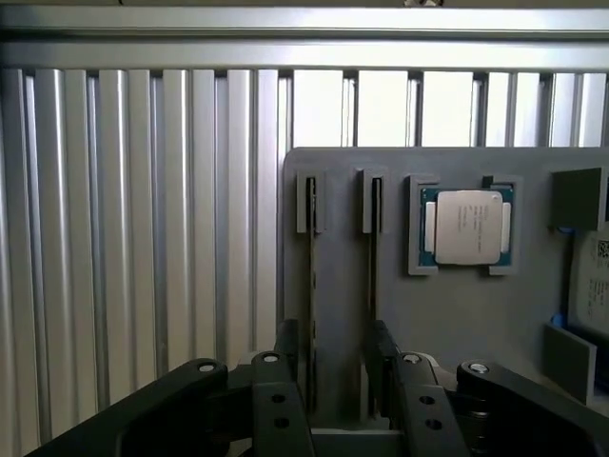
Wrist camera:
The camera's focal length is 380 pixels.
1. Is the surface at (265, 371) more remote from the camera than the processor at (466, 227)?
No
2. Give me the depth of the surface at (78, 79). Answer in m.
About 0.234 m
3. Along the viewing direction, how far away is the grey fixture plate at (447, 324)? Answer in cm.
About 23.1 cm
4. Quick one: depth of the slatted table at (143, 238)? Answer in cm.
About 24.0 cm
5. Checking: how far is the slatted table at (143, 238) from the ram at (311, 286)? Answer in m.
About 0.112 m
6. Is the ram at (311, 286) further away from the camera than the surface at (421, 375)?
Yes
